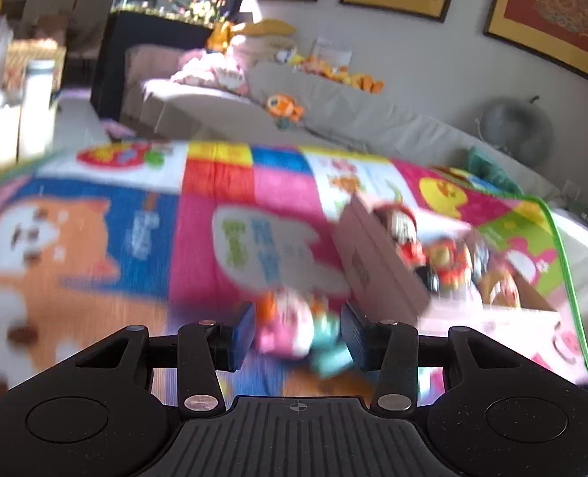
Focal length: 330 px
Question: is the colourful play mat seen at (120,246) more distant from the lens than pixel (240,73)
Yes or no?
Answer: No.

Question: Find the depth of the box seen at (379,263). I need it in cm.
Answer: 26.7 centimetres.

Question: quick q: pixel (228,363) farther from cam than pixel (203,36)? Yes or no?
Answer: No.

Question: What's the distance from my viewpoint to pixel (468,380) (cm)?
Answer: 6.2 centimetres.

